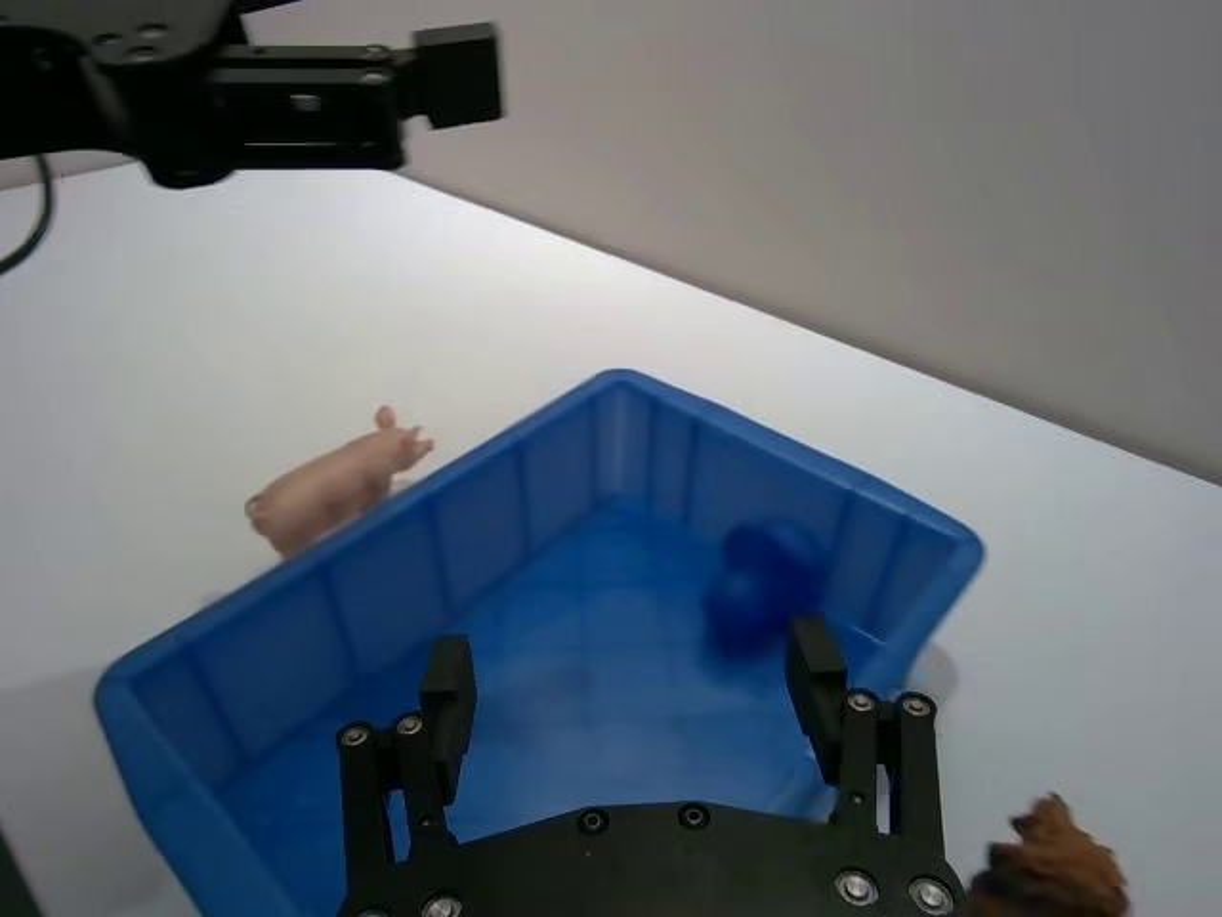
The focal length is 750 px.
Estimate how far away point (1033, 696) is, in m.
0.301
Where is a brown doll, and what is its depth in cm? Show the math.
Location: (340, 486)
Opposite edges: (263, 535), (419, 428)
Span in pixels = √((419 - 263)² + (535 - 428)²) = 189 px
Actual span ≈ 8.4 cm
Distance from the camera = focal length × actual span / span in pixels = 750 × 8.4 / 189 = 33.3 cm
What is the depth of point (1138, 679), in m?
0.307
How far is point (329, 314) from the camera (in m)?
0.537
